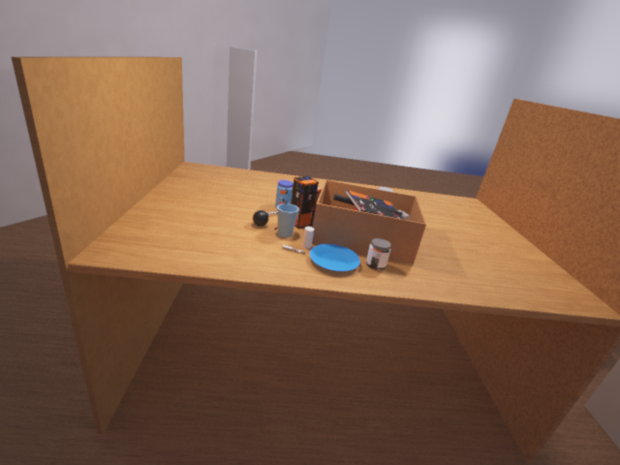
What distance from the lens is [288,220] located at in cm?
130.5

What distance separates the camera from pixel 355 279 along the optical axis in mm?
1152

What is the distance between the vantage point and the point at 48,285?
209.0 cm

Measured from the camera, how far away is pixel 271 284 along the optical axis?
106.4 centimetres

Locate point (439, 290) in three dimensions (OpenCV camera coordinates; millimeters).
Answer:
(440, 196, 1165)

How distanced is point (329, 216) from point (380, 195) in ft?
1.16

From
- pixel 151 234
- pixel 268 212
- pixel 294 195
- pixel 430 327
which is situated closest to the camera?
pixel 151 234

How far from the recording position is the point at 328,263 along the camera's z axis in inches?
47.61

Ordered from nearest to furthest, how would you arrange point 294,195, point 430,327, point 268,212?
point 294,195 < point 268,212 < point 430,327

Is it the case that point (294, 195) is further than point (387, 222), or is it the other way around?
point (294, 195)

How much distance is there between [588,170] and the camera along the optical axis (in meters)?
1.37

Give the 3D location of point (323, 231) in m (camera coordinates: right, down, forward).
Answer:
(0.049, -0.005, 1.296)

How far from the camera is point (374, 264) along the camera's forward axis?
120.9 cm

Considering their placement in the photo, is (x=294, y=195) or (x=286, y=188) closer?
(x=294, y=195)

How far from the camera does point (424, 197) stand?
2039mm

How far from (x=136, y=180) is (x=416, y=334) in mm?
1784

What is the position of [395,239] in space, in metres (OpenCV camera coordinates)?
(0.317, 0.027, 1.266)

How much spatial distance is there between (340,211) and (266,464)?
1.04 metres

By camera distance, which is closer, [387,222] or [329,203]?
[387,222]

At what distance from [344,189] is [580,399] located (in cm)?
175.6

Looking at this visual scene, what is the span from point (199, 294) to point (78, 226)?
4.045 ft

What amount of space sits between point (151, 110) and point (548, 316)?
1.72 metres

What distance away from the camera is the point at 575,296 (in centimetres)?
125.0
